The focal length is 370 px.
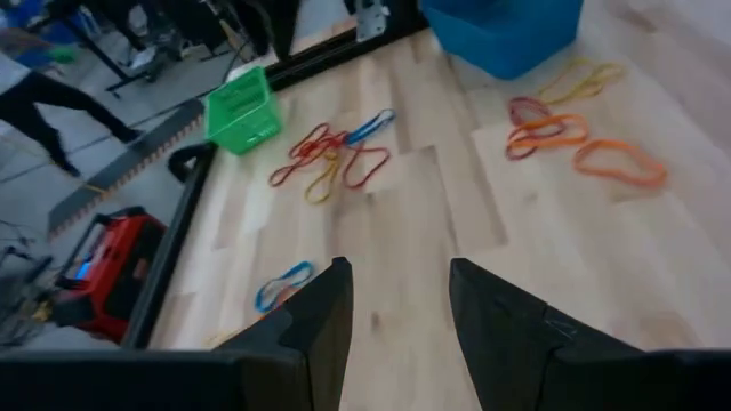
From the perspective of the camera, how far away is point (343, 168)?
46.9cm

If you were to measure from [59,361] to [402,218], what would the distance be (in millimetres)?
352

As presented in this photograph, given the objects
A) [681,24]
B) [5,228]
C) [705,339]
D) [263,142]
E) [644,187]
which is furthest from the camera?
[5,228]

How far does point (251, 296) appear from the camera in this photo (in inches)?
15.76

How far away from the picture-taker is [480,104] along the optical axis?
43.8 centimetres

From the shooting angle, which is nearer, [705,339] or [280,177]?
[705,339]

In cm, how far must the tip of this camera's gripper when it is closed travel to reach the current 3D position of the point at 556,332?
5.1

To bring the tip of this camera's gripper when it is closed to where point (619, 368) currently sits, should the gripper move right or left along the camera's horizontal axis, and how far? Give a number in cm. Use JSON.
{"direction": "right", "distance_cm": 2.0}

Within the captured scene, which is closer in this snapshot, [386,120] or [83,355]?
[83,355]

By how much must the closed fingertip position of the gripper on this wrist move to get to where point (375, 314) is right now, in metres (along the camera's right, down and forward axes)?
(-0.004, 0.075, 0.219)

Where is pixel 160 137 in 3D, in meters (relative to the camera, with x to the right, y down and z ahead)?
(-1.660, -0.570, 2.931)

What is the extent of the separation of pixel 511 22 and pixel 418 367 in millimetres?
468

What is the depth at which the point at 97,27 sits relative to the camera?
4340 millimetres

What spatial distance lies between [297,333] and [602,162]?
0.35m

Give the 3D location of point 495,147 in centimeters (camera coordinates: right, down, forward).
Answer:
(13.3, -6.4, 38.9)

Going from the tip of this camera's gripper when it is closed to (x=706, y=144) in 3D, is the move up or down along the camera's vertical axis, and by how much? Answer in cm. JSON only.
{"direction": "up", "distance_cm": 7.2}

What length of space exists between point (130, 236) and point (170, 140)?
1.50m

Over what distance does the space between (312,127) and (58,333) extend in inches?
85.18

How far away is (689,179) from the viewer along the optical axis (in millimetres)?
289

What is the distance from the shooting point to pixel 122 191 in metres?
2.62

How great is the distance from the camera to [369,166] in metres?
0.45

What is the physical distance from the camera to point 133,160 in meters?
2.87

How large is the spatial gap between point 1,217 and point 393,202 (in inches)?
168.07

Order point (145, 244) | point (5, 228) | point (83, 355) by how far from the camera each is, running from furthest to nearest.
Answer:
point (5, 228) > point (145, 244) > point (83, 355)

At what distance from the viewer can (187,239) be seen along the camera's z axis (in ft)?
1.67

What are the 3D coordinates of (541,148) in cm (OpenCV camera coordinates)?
(17.1, -5.9, 36.4)

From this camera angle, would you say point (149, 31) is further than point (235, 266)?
Yes
